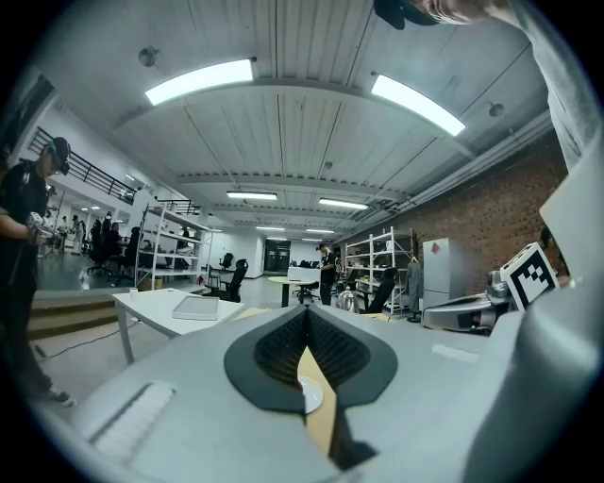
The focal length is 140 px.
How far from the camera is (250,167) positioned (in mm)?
2585

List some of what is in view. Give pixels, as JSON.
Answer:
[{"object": "plate", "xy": [310, 393]}]

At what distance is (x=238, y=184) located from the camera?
2818 millimetres

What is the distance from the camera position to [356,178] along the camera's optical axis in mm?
2799

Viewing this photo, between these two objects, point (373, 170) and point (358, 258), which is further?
point (358, 258)

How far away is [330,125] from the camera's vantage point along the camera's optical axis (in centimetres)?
162.2

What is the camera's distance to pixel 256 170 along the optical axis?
2.686 metres

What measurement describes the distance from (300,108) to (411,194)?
10.813ft

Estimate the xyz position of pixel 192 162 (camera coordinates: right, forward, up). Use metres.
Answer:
(-2.286, 2.290, 1.547)

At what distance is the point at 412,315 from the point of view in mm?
2414

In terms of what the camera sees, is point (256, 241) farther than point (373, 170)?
Yes

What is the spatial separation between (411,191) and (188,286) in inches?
240.47

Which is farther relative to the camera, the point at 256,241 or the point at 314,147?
the point at 256,241

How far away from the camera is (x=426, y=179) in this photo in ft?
7.889

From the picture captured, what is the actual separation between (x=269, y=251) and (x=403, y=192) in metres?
4.868

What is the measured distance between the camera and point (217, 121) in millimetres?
1471

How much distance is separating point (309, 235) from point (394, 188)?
3387 mm

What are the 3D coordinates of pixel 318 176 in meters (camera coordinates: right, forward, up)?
(0.293, 2.853, 1.284)
